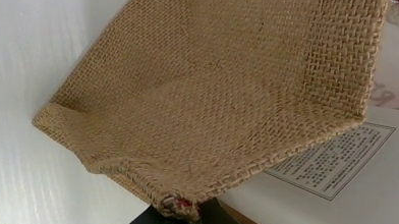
Query: Measure how far the white bottle located at (364, 185) is from the gripper's fingertips. I need it in cm.
Result: 7.0 centimeters
